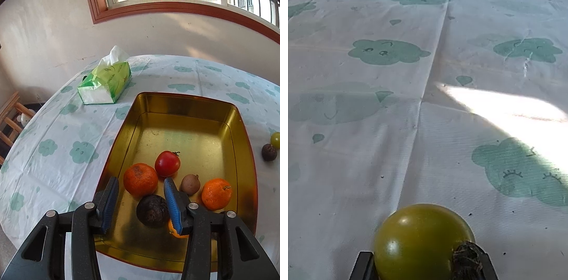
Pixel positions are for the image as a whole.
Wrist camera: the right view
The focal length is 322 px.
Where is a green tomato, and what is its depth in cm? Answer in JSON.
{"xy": [418, 252], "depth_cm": 10.2}
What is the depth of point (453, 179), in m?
0.159
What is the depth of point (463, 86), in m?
0.210
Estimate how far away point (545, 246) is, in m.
0.134
